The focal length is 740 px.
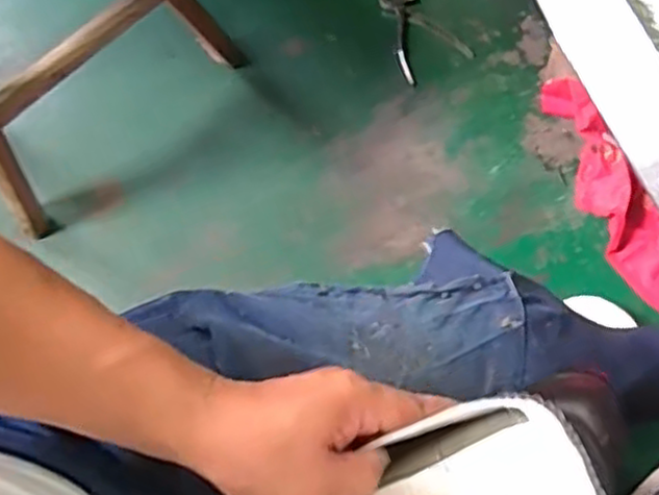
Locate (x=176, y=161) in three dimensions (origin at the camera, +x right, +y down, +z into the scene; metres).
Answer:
(-0.221, -0.131, 1.135)

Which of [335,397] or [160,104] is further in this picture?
[160,104]

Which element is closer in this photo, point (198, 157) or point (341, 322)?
point (341, 322)

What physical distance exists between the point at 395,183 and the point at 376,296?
1.878ft

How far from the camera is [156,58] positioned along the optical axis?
112.0cm

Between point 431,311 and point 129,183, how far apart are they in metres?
0.723

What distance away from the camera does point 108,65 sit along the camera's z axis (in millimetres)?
1103

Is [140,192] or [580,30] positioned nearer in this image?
[580,30]

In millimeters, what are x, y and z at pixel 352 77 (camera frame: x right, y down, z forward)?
(36, -265, 1138)

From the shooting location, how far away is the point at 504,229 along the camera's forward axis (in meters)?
1.050

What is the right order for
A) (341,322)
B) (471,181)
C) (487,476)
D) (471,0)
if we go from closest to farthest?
1. (487,476)
2. (341,322)
3. (471,181)
4. (471,0)

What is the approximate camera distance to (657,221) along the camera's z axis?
1.019 metres

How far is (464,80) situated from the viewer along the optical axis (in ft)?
3.624

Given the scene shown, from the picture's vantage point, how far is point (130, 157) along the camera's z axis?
1.140 meters

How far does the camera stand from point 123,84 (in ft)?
3.665

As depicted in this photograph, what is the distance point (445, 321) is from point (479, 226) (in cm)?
56.1

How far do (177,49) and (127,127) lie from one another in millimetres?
136

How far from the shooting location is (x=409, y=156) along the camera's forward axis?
109.6 cm

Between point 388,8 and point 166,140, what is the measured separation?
1.313 feet

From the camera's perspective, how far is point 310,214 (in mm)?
1095

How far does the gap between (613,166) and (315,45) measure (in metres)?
0.499

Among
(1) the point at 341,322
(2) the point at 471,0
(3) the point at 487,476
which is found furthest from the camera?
(2) the point at 471,0

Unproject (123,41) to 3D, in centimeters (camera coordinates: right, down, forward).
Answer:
(-29.2, -29.9, 109.4)
